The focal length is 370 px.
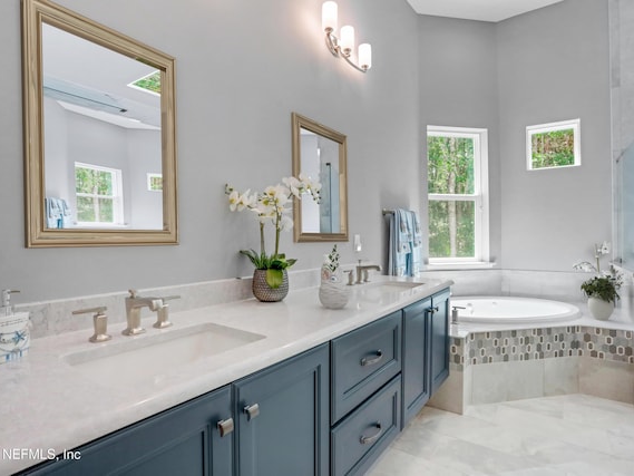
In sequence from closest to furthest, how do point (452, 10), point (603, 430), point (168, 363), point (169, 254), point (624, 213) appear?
point (168, 363)
point (169, 254)
point (603, 430)
point (624, 213)
point (452, 10)

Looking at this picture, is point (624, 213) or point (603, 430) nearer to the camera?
point (603, 430)

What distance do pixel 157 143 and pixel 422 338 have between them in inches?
59.0

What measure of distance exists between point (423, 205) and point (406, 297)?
222 cm

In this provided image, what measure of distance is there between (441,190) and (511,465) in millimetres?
2582

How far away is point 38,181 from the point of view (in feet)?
3.25

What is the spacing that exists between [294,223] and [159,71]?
94 centimetres

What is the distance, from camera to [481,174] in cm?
387

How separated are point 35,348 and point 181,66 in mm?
1043

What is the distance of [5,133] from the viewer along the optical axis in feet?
3.07

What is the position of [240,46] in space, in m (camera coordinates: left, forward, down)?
(0.34, 1.63, -0.84)

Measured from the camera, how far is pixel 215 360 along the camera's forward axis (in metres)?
0.82

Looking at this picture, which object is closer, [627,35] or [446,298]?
[446,298]

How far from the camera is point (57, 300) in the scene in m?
1.03

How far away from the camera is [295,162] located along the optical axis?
1.98m

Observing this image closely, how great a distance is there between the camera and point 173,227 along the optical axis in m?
1.33

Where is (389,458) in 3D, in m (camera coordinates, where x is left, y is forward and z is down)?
(-0.37, 1.91, 1.13)

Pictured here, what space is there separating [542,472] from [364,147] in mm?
2125

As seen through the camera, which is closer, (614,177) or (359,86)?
(359,86)

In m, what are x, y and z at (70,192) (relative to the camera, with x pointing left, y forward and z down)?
(0.71, 1.07, -0.13)

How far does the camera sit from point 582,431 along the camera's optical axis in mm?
2144

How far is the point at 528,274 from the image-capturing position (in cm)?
368

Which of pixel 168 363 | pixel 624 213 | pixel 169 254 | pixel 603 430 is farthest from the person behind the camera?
pixel 624 213
